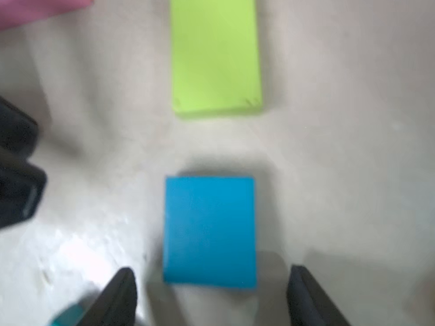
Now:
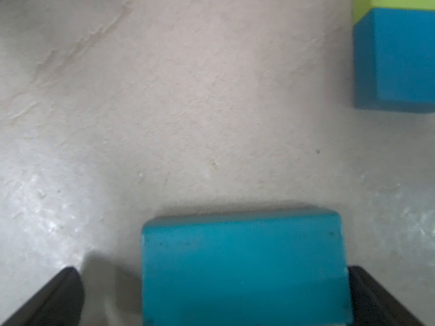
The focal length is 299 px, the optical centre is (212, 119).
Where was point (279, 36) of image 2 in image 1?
[108, 139]
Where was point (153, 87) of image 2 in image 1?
out of view
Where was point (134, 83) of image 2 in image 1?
out of view
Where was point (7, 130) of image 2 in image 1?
out of view
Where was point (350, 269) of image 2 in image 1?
on the gripper
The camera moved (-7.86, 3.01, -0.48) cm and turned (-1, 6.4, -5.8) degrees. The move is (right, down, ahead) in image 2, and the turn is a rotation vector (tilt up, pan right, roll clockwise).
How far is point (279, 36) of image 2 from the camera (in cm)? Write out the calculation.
Same point in image 1: (108, 139)
Lens distortion: small, but non-square pixels can throw off triangulation
Depth by eye ≈ 11.5 cm
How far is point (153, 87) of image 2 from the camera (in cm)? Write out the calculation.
Same point in image 1: out of view, so can't triangulate
Depth by eye ≈ 11.0 cm
